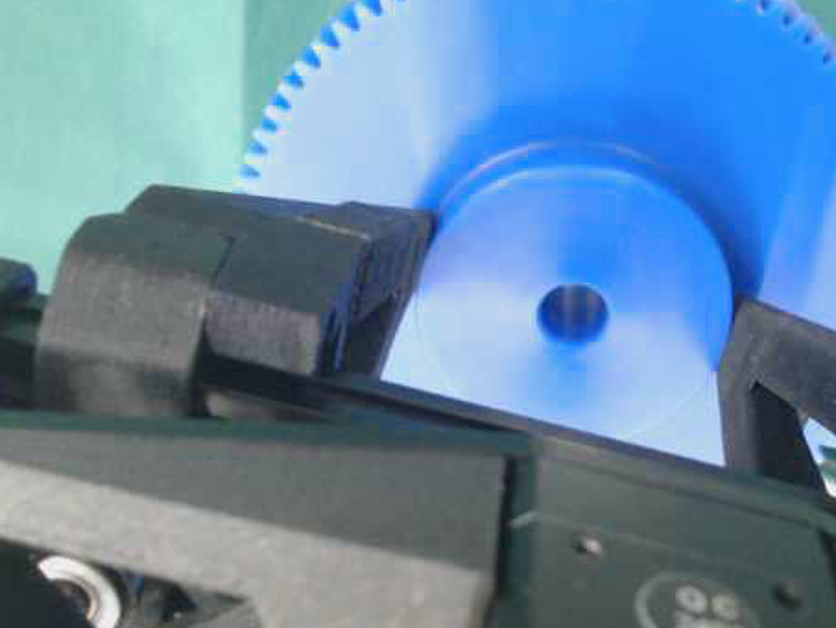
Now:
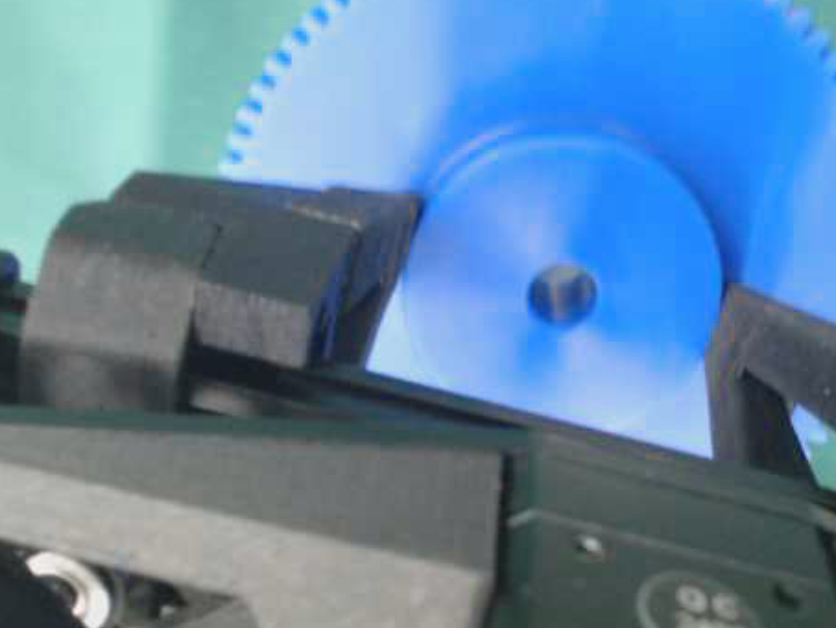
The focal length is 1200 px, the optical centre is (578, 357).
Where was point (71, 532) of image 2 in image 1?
moved
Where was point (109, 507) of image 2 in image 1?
moved
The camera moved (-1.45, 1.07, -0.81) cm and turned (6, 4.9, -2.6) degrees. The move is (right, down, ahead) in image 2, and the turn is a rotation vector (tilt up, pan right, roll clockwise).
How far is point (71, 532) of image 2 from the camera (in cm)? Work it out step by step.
In image 1: it moved, so can't triangulate
Depth by eye ≈ 9.0 cm
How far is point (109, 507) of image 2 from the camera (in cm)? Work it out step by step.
In image 1: it moved, so can't triangulate
Depth by eye ≈ 9.0 cm
